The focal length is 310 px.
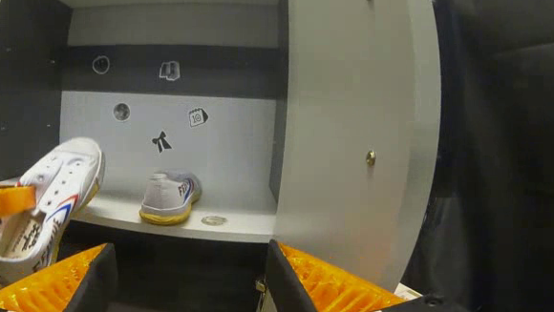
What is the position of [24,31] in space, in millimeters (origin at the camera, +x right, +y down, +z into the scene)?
(-446, -254, 365)

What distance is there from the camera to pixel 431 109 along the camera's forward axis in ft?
0.373

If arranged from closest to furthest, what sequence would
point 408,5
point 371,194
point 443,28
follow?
point 408,5, point 371,194, point 443,28

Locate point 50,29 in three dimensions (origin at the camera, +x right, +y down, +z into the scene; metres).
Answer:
(-0.457, -0.296, 0.447)

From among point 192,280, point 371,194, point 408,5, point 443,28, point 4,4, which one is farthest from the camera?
point 443,28

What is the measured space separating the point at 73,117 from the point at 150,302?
1.598ft

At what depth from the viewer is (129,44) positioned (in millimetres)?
563

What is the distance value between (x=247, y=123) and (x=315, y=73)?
0.390 metres

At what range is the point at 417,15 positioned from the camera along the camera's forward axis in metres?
0.107

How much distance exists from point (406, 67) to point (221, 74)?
1.762 feet

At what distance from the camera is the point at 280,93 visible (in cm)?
56.7

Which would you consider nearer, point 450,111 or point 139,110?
point 139,110

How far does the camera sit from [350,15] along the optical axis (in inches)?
6.62

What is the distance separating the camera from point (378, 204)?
0.139 meters

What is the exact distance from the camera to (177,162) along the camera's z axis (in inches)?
24.61

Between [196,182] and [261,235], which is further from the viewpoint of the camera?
[196,182]

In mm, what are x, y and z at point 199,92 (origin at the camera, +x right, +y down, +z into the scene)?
(-159, -151, 604)

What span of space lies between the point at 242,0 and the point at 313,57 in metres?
0.412

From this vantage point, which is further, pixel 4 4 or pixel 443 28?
pixel 443 28

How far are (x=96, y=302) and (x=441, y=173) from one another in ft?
3.444

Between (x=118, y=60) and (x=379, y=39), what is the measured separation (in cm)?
60.7

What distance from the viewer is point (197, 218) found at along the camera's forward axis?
41.4cm

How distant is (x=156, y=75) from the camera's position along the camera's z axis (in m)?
0.585
